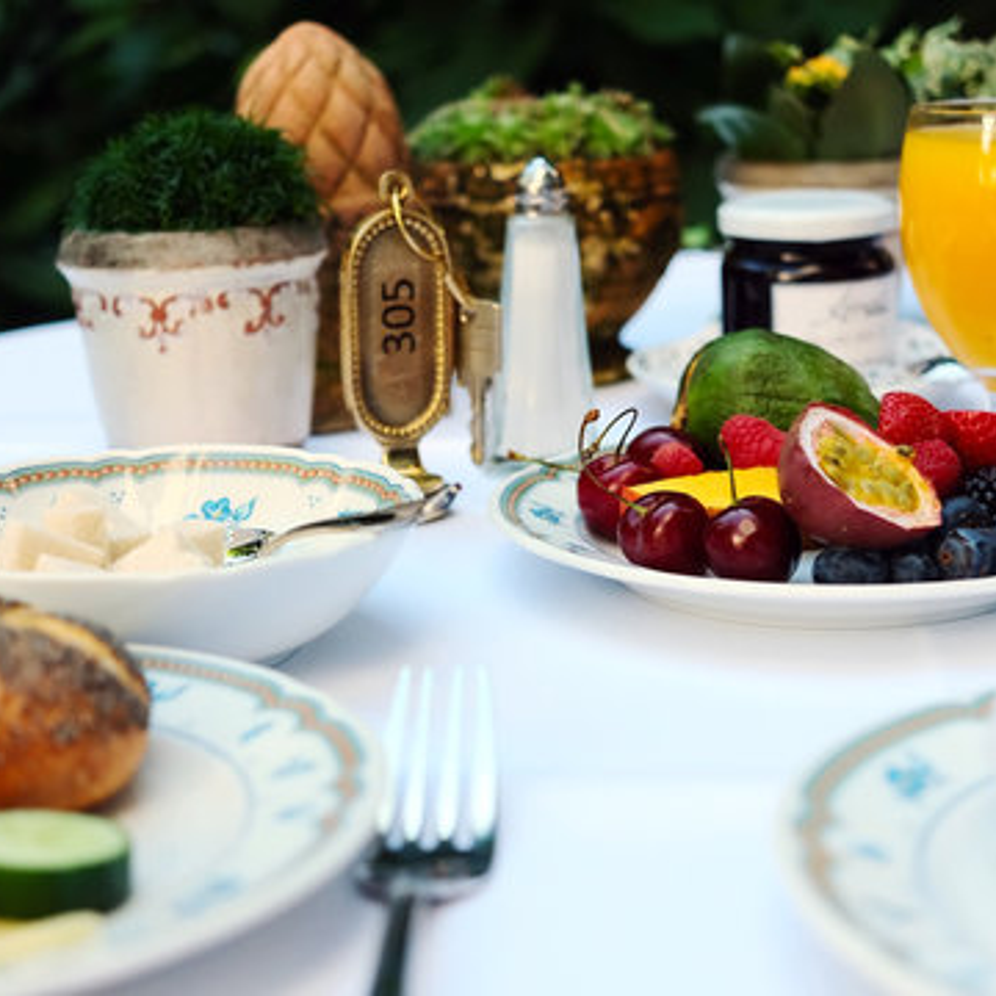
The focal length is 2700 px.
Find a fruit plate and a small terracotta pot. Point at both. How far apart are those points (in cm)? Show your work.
Fruit plate: pixel (845, 604), depth ≈ 77.1 cm
Small terracotta pot: pixel (601, 219), depth ≈ 107.7 cm
Offset across the image ≈ 15.6 cm
Depth offset = 107.7 − 77.1 = 30.6 cm
Distance = √(offset across the image² + depth offset²) = √(15.6² + 30.6²) = 34.3 cm
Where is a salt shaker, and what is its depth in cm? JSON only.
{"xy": [540, 325], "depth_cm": 98.4}
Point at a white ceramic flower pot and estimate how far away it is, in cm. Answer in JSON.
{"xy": [197, 333], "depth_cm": 95.4}
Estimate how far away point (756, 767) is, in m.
0.713
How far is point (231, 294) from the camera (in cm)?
95.1
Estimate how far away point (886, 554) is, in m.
0.794
